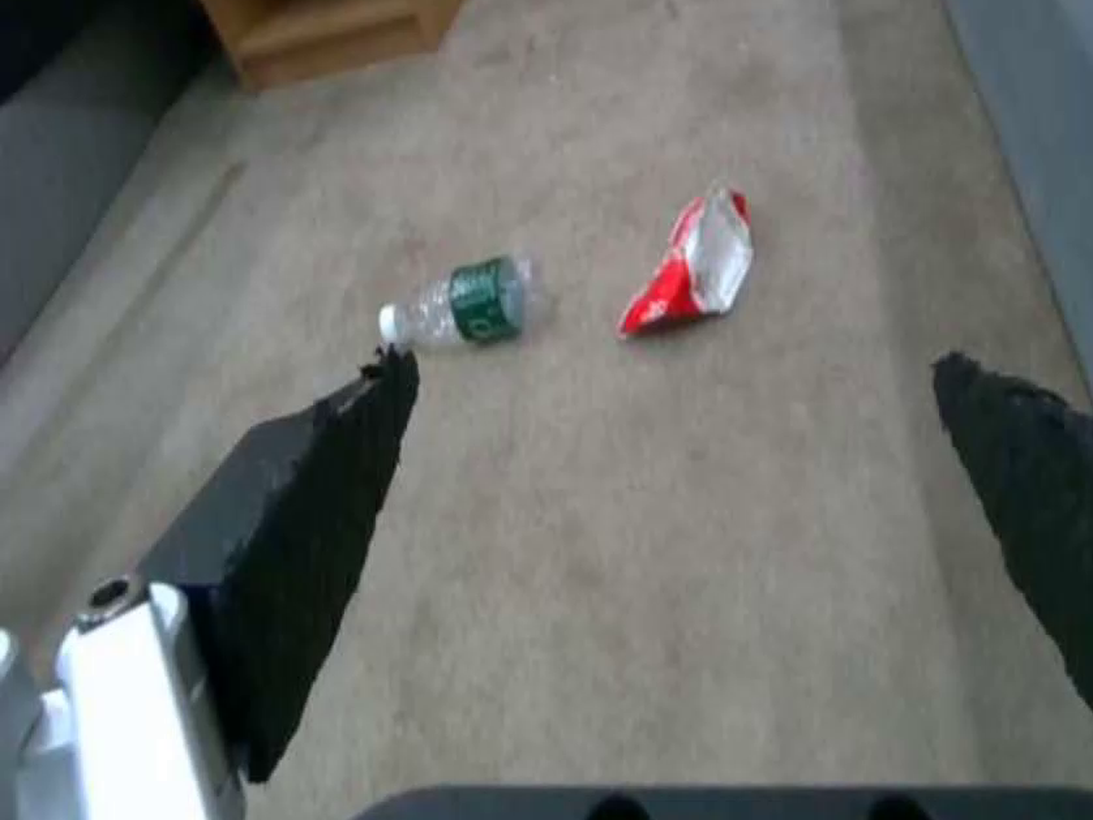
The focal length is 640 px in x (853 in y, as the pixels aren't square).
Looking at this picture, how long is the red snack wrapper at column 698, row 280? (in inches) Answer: 5.3 in.
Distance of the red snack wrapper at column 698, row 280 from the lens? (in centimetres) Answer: 59.3 cm.
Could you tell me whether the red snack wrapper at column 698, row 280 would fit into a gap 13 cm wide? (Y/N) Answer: Y.
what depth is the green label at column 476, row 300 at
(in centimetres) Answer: 62.7 cm.
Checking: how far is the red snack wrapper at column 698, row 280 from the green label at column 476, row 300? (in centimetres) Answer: 21.8 cm.
